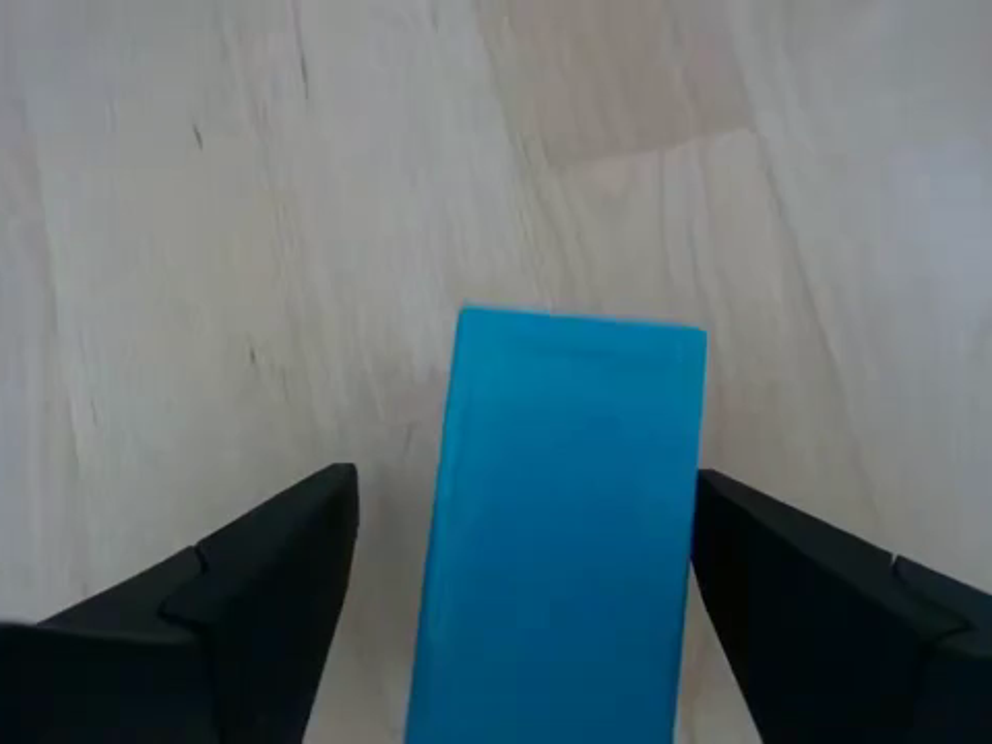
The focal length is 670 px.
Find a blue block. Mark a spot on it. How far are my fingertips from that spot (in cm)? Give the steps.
Where the fingertips would meet: at (518, 495), depth: about 11.0 cm
Blue block: at (563, 517), depth: about 8.5 cm
Ahead = object depth - fingertip depth = 8.5 - 11.0 = -2.5 cm
Right of the fingertips: about 0.3 cm
Down from the fingertips: about -0.1 cm
Total distance = sqrt(ahead^2 + right^2 + down^2) = sqrt((-2.5)^2 + 0.3^2 + (-0.1)^2) = 2.5 cm
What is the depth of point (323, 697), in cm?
11.9
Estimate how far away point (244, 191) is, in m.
0.132
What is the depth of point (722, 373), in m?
0.122
